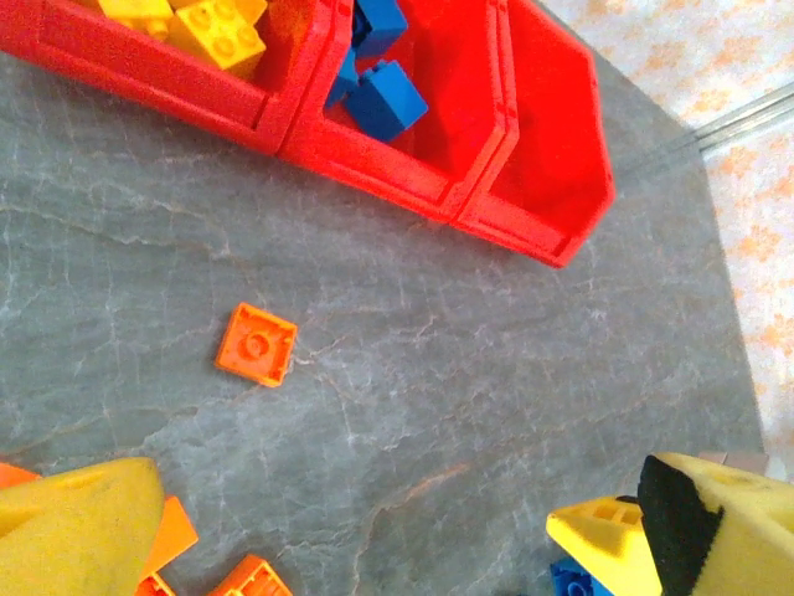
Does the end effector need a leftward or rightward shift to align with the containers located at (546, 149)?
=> Right!
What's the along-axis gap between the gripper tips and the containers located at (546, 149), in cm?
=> Something like 36.0cm.
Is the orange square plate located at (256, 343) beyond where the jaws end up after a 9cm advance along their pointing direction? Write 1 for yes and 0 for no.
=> 1
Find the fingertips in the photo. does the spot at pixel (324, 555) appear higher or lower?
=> In the photo, the spot at pixel (324, 555) appears lower than the fingertips.
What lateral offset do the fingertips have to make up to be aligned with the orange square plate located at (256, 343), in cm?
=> 7.0cm to the left, roughly.
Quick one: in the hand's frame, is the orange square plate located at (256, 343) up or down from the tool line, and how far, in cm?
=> It's 5.3cm down.
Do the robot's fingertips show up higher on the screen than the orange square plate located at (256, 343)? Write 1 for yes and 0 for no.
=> 0.
